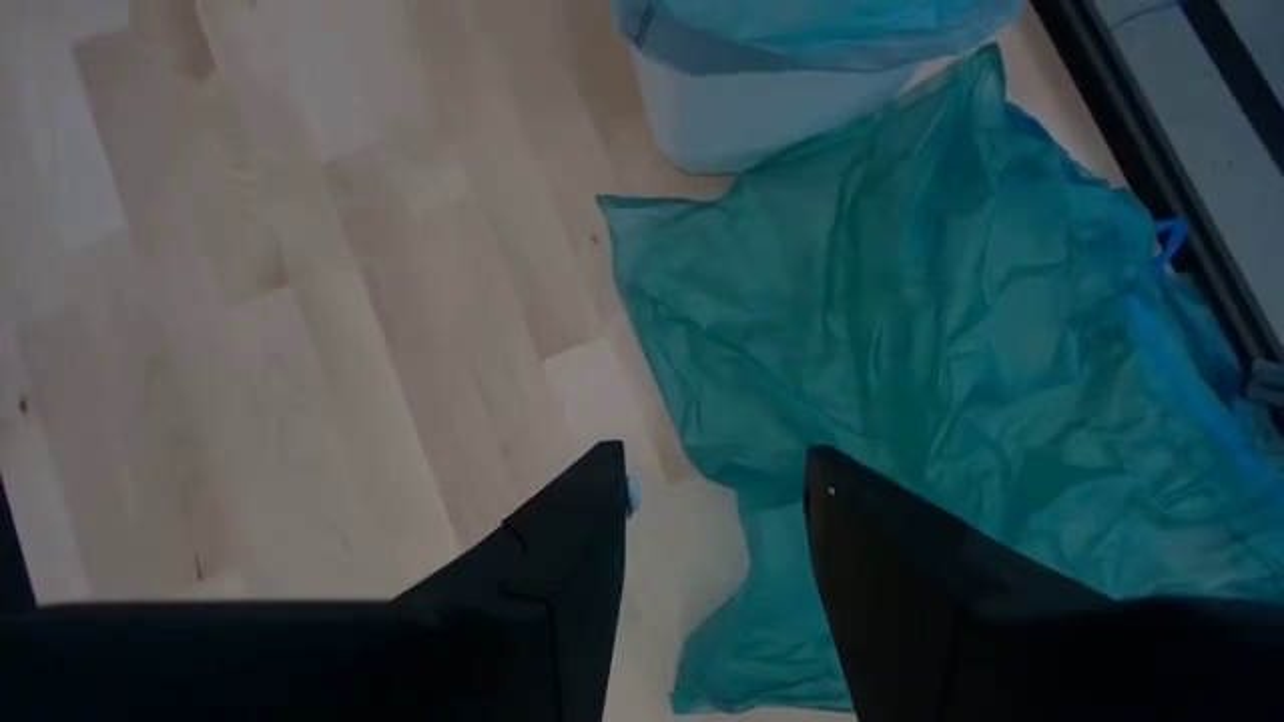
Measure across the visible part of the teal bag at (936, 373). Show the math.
Physical size ≈ 32.5 cm
Opposite edges: (682, 438), (1207, 304)
Size in pixels = √((1207 - 682)² + (438 - 304)²) = 542 px
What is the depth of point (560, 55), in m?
0.416
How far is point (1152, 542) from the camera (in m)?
0.340
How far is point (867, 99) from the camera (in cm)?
33.2
